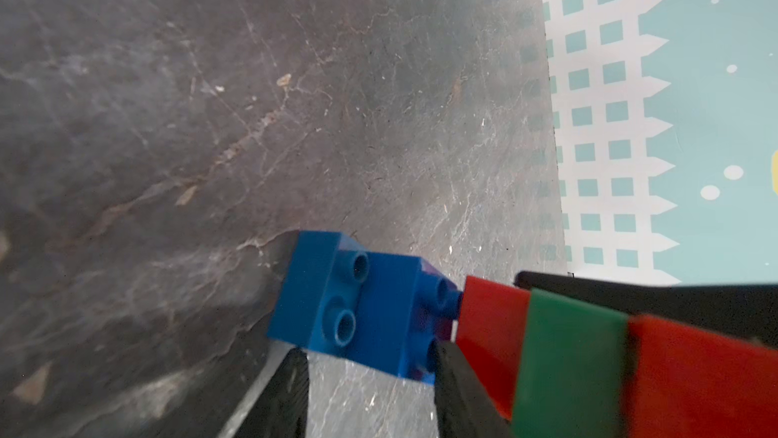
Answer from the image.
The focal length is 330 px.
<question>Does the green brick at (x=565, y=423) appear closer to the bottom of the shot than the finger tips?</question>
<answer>Yep</answer>
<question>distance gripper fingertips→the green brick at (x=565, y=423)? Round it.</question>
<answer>0.05 m</answer>
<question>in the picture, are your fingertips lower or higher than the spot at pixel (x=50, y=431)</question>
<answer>Higher</answer>
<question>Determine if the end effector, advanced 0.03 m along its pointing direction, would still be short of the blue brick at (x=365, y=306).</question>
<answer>Nope</answer>
